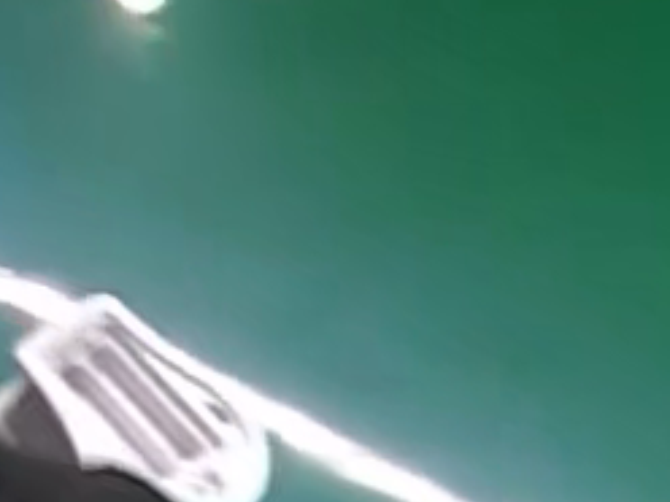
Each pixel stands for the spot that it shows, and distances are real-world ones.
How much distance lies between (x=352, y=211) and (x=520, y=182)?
0.327 metres

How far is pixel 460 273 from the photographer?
209.0 cm

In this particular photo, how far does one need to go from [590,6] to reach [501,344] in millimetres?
607

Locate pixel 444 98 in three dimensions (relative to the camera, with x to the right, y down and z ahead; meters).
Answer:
(0.115, -0.161, 1.750)

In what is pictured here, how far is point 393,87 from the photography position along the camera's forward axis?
1.788 metres

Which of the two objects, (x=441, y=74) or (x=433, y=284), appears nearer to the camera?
(x=441, y=74)

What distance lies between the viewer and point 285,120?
6.265 feet

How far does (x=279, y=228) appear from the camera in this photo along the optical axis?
2.092 metres

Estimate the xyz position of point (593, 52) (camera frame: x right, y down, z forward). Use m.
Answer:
(0.227, -0.174, 1.466)

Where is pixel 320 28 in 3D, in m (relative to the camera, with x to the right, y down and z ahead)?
(-0.016, -0.230, 1.710)

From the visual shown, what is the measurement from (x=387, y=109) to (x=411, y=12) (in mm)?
225

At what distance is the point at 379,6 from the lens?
5.411 feet

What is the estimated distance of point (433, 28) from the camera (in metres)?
1.667

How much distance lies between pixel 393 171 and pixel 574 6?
0.489 metres

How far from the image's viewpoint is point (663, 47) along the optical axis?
1374 mm

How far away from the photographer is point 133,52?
2083mm

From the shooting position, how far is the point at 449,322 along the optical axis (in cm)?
213.5

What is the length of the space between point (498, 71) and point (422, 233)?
431 millimetres

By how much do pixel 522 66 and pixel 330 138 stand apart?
374 millimetres
